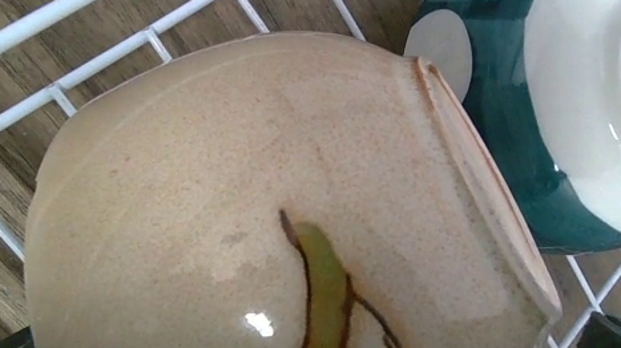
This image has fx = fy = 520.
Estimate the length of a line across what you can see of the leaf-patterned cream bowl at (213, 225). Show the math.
True size ≈ 7.3 cm
Edge pixels: (25, 254), (540, 254)
Size in pixels = 540 − 25 = 515 px
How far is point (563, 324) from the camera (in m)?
0.243
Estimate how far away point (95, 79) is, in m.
0.148
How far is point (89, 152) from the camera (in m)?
0.071
